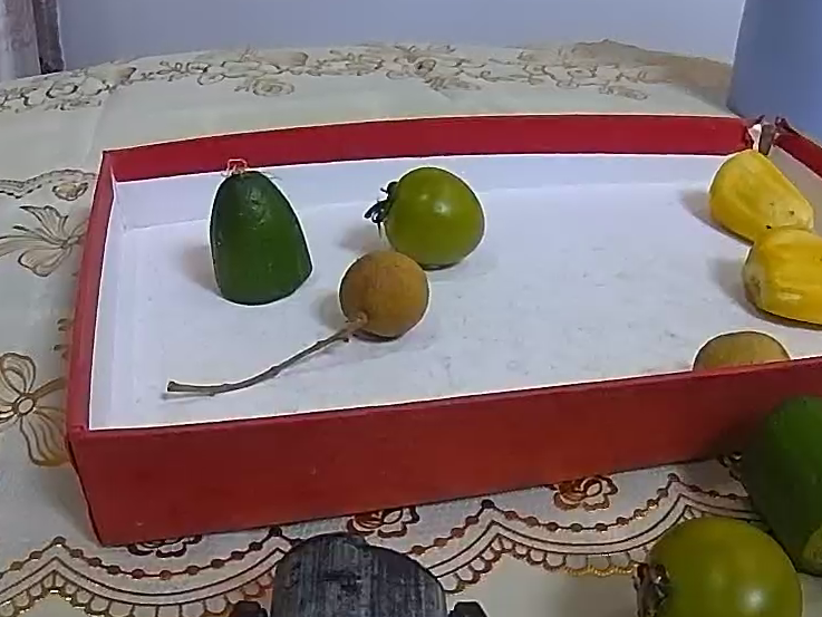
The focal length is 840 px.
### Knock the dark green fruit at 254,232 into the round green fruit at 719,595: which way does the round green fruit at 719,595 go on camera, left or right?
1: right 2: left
1

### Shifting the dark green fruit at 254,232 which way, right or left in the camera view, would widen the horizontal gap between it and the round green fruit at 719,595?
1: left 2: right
1

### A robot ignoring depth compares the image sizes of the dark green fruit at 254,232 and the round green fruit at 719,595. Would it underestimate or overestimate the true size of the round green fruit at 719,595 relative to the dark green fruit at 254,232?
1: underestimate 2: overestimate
2

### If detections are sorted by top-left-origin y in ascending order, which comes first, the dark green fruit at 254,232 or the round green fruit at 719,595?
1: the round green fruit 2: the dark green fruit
2

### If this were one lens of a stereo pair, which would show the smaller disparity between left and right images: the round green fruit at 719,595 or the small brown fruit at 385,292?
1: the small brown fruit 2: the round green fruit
1

